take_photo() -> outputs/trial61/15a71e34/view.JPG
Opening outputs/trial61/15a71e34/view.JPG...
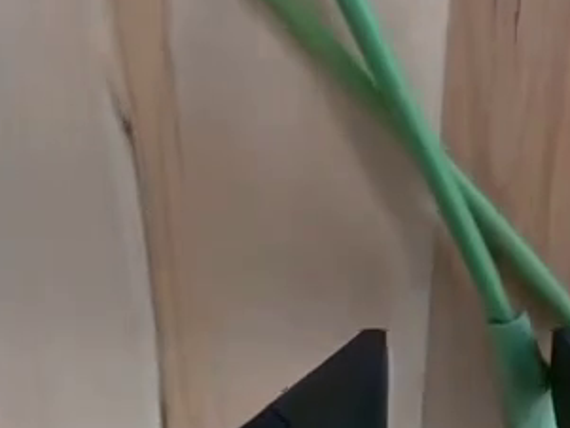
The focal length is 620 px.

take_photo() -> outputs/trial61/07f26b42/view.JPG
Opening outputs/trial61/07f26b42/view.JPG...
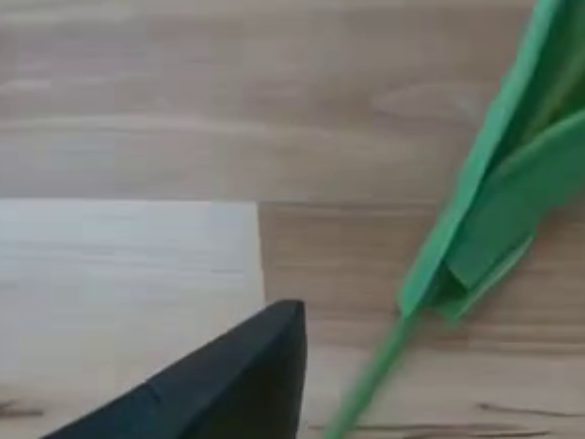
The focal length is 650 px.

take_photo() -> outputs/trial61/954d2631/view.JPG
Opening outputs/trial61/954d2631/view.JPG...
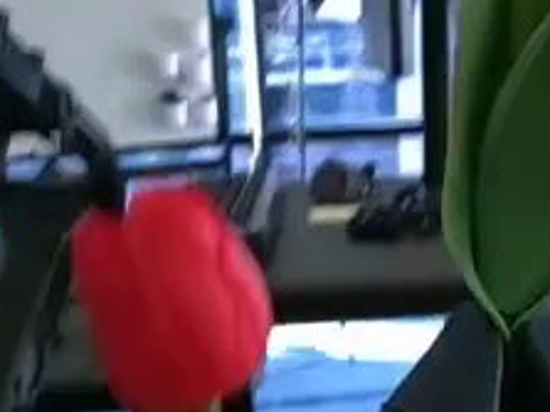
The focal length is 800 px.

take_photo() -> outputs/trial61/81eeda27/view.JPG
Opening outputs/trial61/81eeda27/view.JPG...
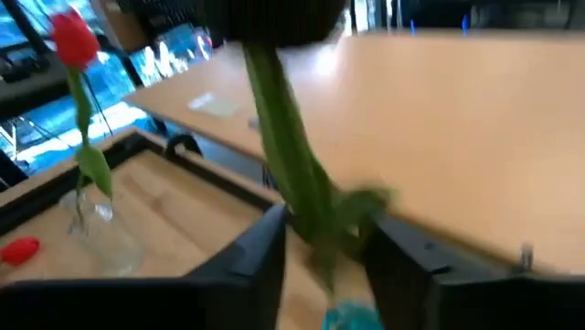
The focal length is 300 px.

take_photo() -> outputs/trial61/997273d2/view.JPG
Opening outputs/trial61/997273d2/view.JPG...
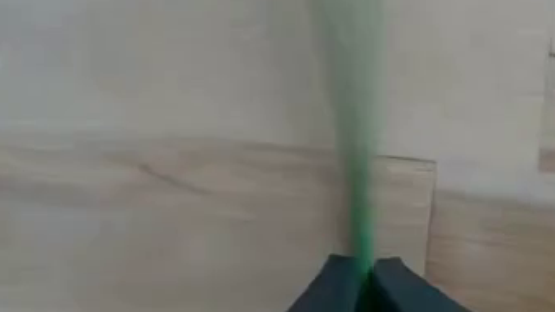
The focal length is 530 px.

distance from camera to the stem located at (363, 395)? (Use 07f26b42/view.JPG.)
The camera is 14.5 centimeters from the stem located at (363, 395).

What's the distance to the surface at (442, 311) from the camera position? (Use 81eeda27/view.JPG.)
It's 5.5 centimeters away.

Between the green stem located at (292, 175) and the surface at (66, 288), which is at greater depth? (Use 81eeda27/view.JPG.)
I think the green stem located at (292, 175).

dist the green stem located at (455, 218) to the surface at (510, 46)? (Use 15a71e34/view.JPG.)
Just about 3.0 centimeters.

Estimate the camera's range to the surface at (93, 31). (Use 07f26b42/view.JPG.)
Maybe 14.0 centimeters.

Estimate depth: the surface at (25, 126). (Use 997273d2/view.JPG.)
About 8.8 centimeters from the camera.

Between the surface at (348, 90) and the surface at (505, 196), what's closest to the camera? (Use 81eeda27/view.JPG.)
Going with the surface at (505, 196).

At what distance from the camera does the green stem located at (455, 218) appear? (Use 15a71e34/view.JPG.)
10.5 centimeters or so.

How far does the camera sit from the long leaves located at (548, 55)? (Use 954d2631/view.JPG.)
It's about 9.0 centimeters away.

